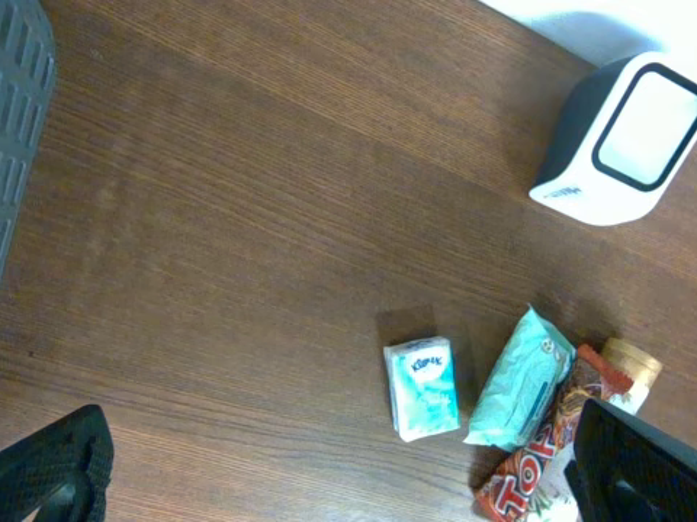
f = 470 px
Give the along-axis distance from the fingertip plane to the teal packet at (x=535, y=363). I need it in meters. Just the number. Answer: 0.252
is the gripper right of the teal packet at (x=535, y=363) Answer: No
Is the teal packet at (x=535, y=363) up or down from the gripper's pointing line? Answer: down
